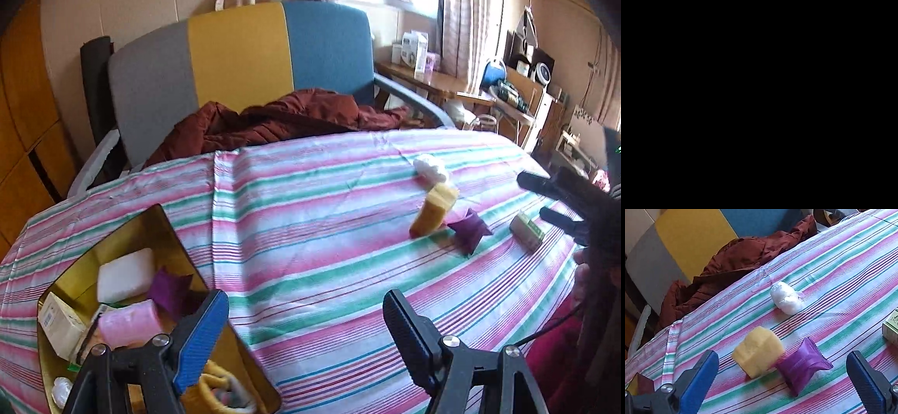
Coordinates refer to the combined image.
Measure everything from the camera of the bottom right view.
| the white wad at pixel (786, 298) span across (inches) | 1.7 |
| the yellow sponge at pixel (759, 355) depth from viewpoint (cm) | 22.4 |
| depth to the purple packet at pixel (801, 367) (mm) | 202 |
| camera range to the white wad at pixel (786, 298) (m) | 0.296 |
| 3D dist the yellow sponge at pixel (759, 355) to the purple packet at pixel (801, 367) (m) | 0.059 |
